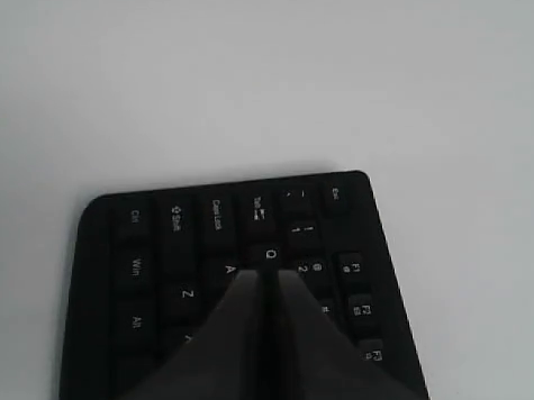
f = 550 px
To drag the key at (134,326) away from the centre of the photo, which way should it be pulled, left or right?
Left.
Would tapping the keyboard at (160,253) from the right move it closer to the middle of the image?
No.
